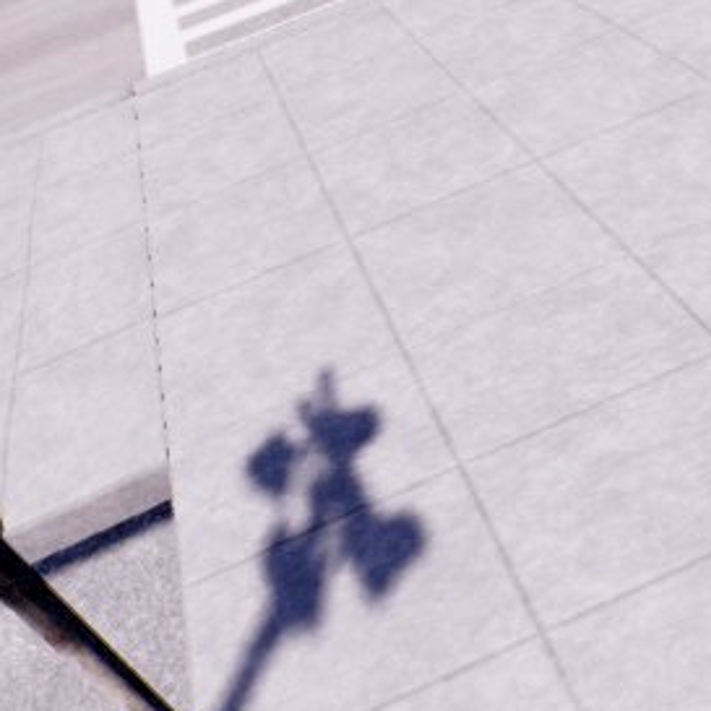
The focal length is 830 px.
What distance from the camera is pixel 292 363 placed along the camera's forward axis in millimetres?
4335

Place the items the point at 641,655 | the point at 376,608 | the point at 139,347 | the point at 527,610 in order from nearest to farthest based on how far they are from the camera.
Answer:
the point at 641,655 → the point at 527,610 → the point at 376,608 → the point at 139,347

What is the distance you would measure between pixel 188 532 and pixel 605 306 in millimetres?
2166

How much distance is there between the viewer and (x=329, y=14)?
7958 millimetres

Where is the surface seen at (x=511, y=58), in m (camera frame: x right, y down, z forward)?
(1.19, -2.26, 6.11)

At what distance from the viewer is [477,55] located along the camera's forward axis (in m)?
6.33

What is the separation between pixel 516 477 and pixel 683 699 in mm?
1038

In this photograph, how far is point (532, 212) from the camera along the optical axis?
4626 mm

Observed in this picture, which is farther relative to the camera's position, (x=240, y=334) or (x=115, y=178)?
(x=115, y=178)

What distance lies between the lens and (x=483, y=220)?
4721 mm

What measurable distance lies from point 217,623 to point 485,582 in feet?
3.49

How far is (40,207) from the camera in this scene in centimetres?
672

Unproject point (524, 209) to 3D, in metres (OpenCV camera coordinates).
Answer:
(0.98, -0.84, 4.67)

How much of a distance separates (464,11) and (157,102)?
2906mm

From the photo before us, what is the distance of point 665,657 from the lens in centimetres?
267

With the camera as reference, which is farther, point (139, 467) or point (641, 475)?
point (139, 467)

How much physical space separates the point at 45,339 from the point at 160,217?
1.26 m

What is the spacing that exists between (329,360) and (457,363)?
687 millimetres

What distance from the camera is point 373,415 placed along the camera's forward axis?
3.88 m

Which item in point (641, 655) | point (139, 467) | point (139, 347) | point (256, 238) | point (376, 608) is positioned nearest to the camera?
point (641, 655)

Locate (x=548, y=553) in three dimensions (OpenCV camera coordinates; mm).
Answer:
(719, 720, 3075)

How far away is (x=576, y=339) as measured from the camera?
3802 mm

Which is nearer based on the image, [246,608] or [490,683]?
[490,683]
